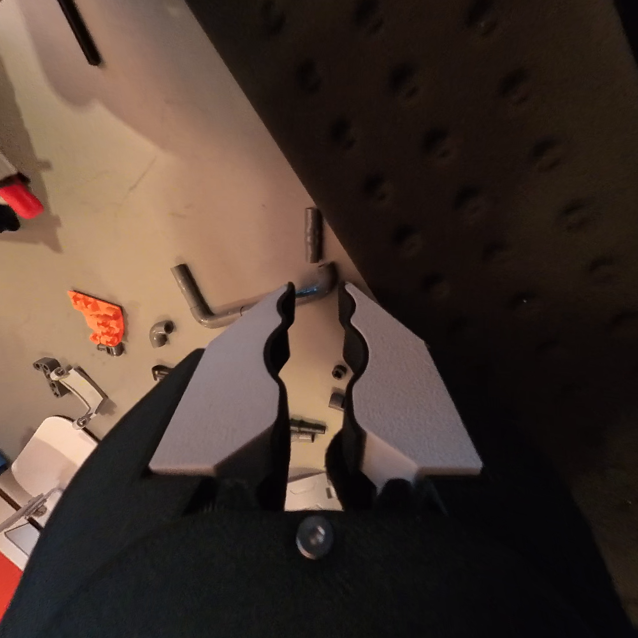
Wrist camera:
The z-distance from the camera to point x=446, y=102 is 9.9 cm.
The z-distance from the camera to point x=268, y=221 is 15.0 cm.
The z-distance from the camera to point x=558, y=283 is 11.0 cm.
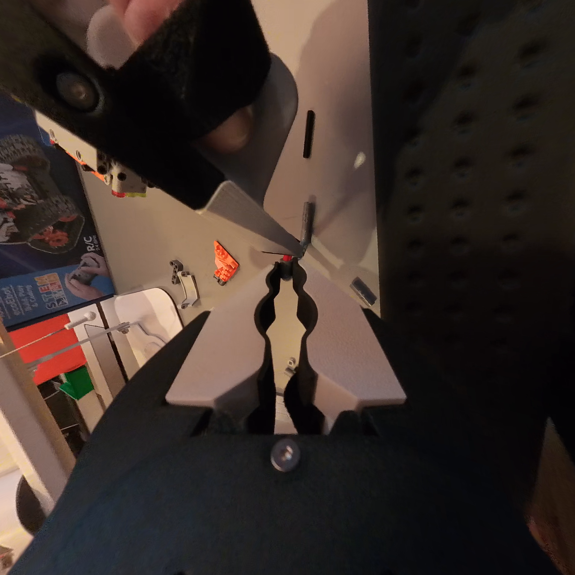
The z-distance from the camera to point x=309, y=468 is 4.7 cm.
The z-distance from the camera to point x=119, y=44 is 6.5 cm.
The z-distance from the camera to point x=361, y=54 is 15.7 cm.
